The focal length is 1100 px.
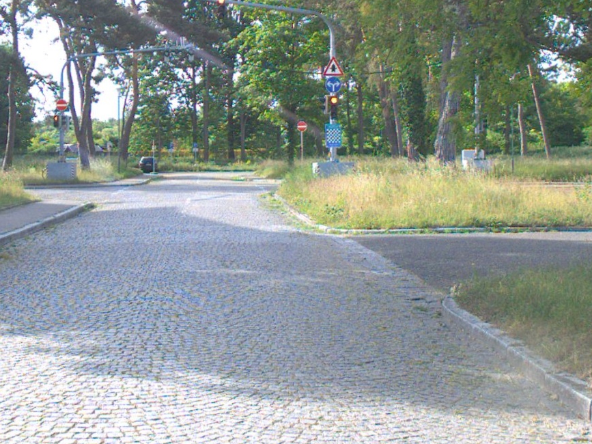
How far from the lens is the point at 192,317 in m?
10.4

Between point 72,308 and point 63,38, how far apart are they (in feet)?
161

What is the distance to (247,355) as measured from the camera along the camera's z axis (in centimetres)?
860

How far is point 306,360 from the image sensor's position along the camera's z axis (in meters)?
8.43

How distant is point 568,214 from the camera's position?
23.3 metres

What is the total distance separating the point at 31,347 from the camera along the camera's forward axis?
898 cm

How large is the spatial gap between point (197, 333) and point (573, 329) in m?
3.08

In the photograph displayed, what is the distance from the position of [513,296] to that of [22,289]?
568 cm

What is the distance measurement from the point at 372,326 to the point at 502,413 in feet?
10.8

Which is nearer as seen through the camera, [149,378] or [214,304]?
[149,378]

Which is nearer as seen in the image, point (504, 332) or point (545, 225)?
point (504, 332)

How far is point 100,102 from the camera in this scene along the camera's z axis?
3086 inches

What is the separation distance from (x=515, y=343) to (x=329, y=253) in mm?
8933

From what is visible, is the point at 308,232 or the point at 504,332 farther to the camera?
the point at 308,232

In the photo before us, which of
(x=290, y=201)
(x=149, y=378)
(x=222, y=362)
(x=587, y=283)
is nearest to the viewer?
(x=149, y=378)

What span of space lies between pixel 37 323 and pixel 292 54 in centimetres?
6302

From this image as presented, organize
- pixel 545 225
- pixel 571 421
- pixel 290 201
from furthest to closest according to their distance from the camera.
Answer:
pixel 290 201 > pixel 545 225 > pixel 571 421

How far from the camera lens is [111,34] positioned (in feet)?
199

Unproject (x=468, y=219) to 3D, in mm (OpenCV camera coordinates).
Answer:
(3489, -48, 22636)

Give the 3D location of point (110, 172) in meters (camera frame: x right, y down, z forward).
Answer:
(-11.11, -2.80, 65.41)

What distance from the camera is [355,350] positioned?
8981 millimetres

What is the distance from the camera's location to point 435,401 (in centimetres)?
724

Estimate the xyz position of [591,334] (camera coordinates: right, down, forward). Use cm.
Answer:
(220, 79, 843)
